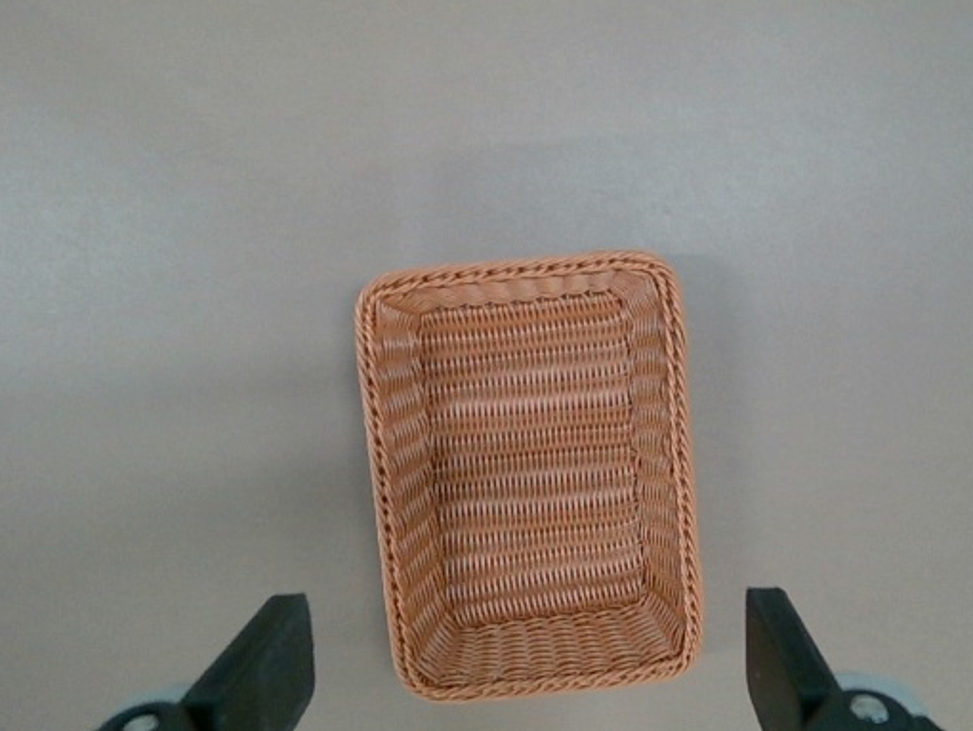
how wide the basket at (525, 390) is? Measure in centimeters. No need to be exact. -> The basket at (525, 390) measures 24cm across.
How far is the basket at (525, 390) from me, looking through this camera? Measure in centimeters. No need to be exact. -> In camera coordinates, the basket at (525, 390) has a depth of 61cm.
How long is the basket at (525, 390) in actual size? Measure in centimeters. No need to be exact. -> Measured end to end, the basket at (525, 390) is approximately 34cm.
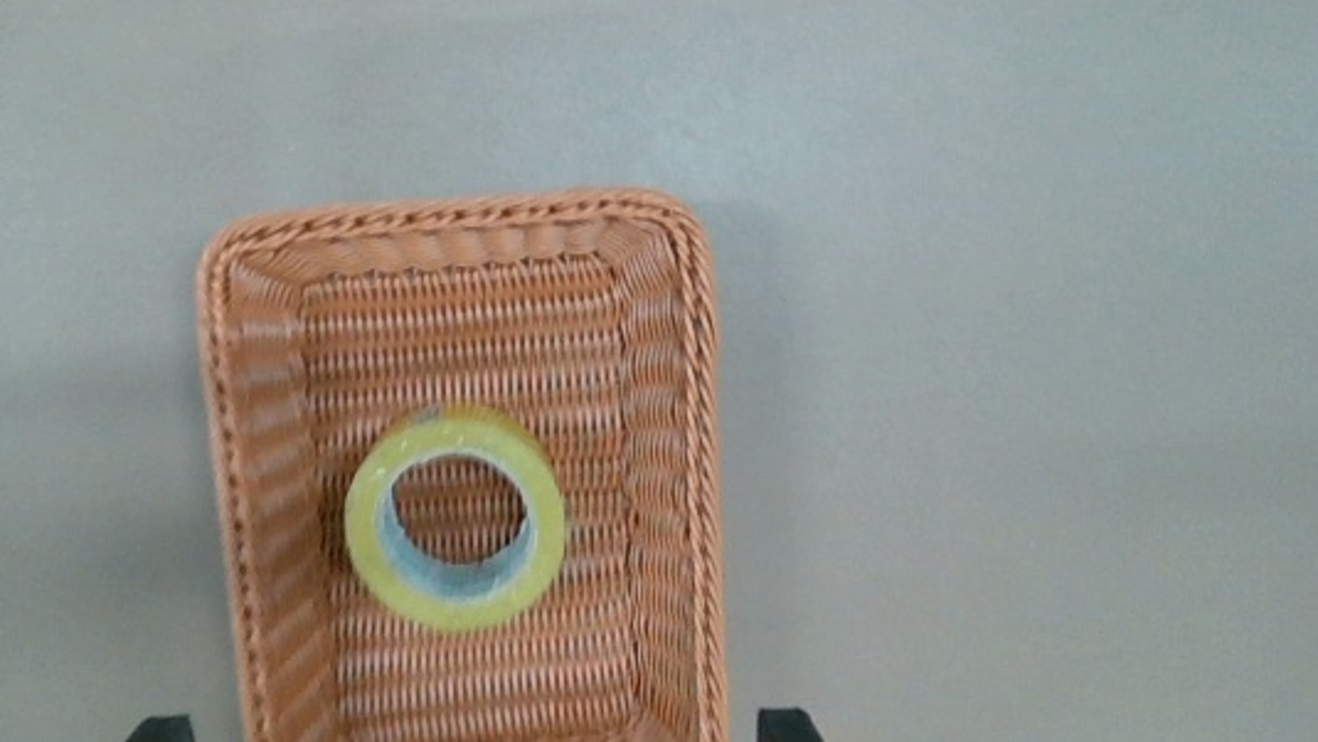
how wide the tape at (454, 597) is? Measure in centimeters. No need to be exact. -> The tape at (454, 597) measures 11cm across.
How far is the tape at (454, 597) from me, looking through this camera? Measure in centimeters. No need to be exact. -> In camera coordinates, the tape at (454, 597) has a depth of 49cm.
